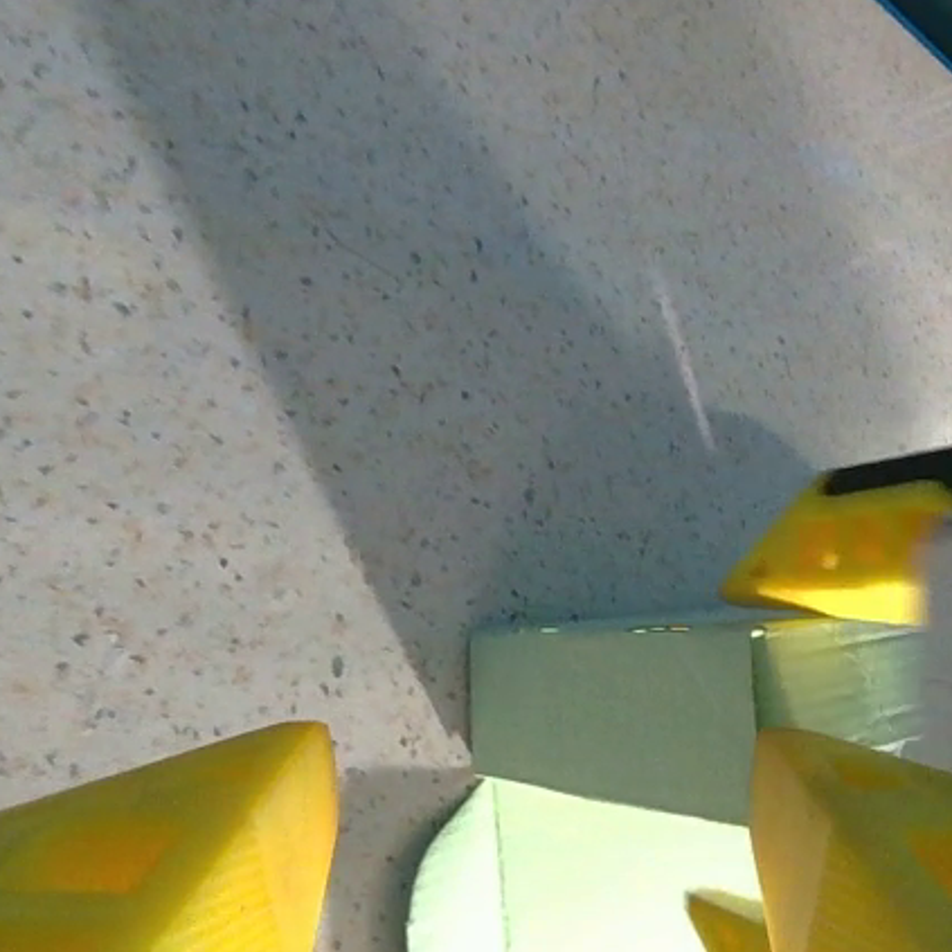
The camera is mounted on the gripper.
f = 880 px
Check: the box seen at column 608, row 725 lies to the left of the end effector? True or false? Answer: False
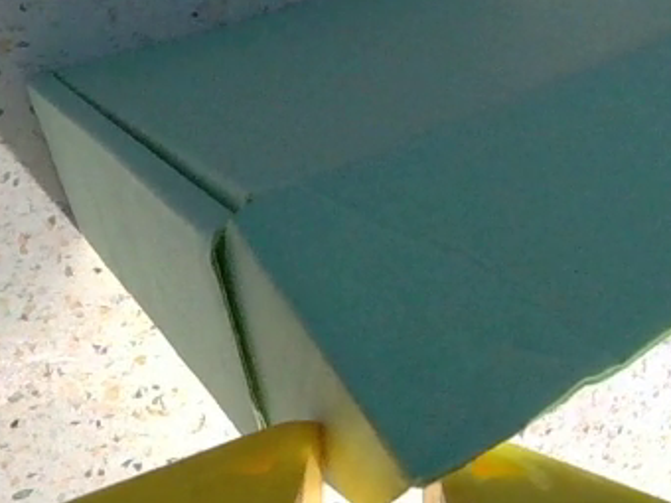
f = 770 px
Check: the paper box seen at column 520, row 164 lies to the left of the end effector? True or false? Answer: False
